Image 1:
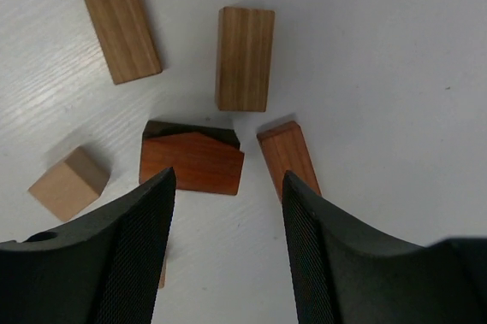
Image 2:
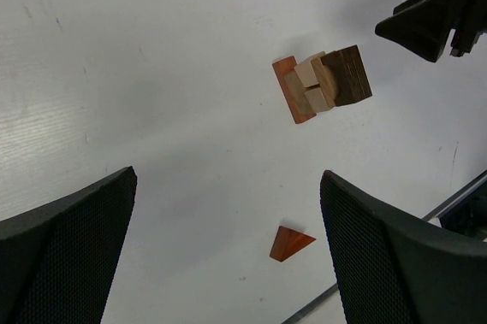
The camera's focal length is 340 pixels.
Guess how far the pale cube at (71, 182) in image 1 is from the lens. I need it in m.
0.200

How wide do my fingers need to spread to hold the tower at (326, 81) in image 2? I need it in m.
0.064

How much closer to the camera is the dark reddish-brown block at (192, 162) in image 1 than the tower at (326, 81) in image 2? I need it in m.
0.181

